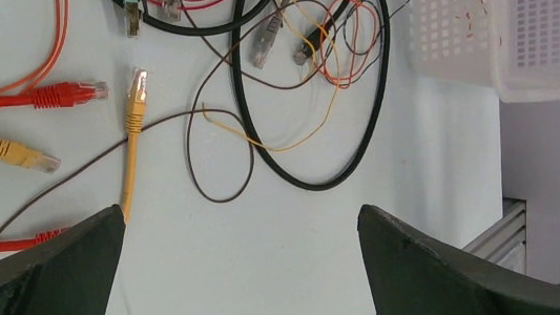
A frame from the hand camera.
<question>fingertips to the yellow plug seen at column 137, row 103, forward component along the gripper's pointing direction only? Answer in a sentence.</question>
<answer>In the gripper's forward direction, the gap from the tips to the yellow plug seen at column 137, row 103 measures 12.0 centimeters.</answer>
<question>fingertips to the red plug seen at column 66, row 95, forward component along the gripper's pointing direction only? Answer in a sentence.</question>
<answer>In the gripper's forward direction, the gap from the tips to the red plug seen at column 66, row 95 measures 10.6 centimeters.</answer>
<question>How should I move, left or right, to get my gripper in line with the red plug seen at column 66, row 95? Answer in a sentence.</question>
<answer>Relative to the end effector, the red plug seen at column 66, row 95 falls on the left.</answer>
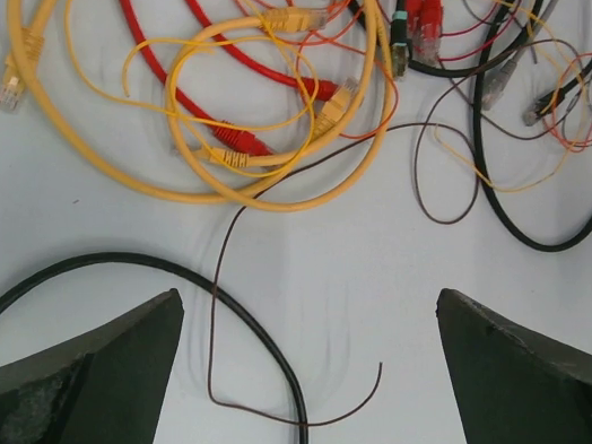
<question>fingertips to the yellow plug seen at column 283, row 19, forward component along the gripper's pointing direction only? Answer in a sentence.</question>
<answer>In the gripper's forward direction, the gap from the tips to the yellow plug seen at column 283, row 19 measures 20.2 centimeters.</answer>
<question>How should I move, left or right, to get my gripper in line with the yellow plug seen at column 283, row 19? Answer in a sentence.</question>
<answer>Relative to the end effector, the yellow plug seen at column 283, row 19 falls on the left.</answer>
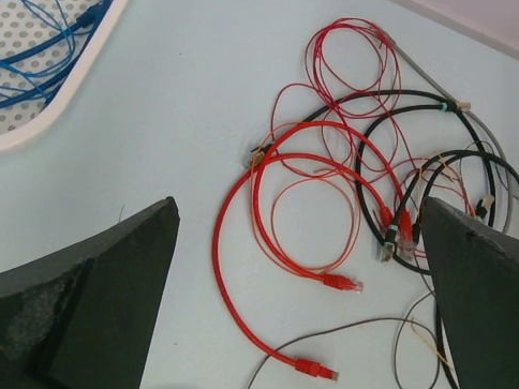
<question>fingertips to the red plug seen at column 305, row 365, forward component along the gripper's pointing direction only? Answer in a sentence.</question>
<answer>In the gripper's forward direction, the gap from the tips to the red plug seen at column 305, row 365 measures 1.9 centimeters.</answer>
